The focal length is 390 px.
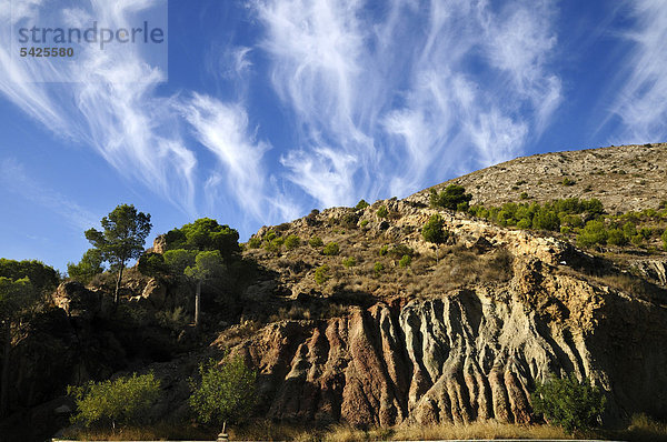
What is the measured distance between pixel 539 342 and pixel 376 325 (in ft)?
36.1

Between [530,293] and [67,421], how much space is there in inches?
1231

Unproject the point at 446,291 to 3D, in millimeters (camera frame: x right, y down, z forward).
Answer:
(8816, 5515, 30750)

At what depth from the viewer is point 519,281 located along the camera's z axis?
28.2 metres

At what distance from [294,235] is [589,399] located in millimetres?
45553

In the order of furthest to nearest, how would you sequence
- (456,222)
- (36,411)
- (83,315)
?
1. (456,222)
2. (83,315)
3. (36,411)

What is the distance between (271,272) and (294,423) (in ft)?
71.5

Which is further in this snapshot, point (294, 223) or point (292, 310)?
point (294, 223)

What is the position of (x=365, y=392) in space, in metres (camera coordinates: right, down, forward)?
(2.04, 11.07, 25.38)

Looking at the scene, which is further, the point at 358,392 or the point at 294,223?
the point at 294,223

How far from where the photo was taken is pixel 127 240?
120 feet

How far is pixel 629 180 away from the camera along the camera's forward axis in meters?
71.4

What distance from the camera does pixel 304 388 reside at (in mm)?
26031

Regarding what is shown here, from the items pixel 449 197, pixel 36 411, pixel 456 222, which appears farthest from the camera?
pixel 449 197

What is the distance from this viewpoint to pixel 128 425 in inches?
904

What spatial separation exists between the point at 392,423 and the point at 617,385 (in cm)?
1373

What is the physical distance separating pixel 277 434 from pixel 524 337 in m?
16.9

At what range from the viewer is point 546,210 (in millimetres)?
58750

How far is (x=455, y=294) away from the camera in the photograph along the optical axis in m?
29.9

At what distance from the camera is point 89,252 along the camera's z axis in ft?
118

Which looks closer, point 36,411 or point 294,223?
point 36,411

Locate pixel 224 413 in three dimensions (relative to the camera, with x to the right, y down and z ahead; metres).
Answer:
(-6.21, 10.93, 22.31)

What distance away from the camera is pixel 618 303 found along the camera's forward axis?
2573cm
